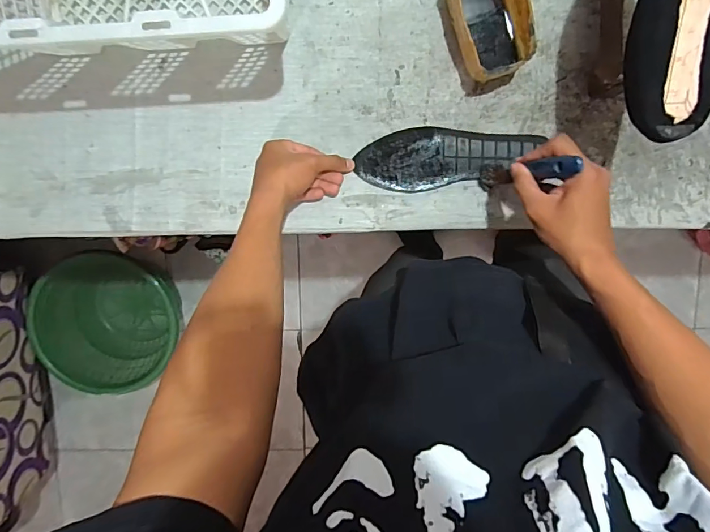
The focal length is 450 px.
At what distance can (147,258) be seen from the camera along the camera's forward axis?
132.2 centimetres

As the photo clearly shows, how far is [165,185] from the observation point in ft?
1.885

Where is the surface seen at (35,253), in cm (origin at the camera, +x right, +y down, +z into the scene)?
(-86.2, -4.5, 128.1)

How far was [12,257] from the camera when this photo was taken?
122.5cm

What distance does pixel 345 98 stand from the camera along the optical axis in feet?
1.772

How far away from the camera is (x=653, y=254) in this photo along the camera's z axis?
1295 millimetres

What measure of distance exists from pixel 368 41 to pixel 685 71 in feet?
1.097

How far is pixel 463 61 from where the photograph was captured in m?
0.512

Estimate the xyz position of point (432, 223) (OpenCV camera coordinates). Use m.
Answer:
(0.101, -0.057, 0.568)

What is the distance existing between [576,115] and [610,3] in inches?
5.08

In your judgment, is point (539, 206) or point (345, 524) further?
point (539, 206)

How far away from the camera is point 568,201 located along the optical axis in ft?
1.356

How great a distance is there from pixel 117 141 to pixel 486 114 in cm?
46.1

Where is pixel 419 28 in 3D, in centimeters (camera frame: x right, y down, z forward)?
(7.9, -29.1, 51.6)

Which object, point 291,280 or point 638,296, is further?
point 291,280

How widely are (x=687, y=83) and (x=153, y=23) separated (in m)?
0.465

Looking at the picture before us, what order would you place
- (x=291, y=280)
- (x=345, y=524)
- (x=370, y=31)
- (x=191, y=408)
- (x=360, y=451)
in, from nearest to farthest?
(x=345, y=524) < (x=360, y=451) < (x=191, y=408) < (x=370, y=31) < (x=291, y=280)

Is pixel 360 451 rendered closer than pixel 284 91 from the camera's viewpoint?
Yes

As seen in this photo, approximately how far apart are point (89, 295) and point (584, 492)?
4.854 ft

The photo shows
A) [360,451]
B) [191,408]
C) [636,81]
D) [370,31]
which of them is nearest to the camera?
[360,451]

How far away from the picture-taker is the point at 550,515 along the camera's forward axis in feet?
0.748

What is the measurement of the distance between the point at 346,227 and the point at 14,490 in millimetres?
1229

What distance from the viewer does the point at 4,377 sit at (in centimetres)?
118.3
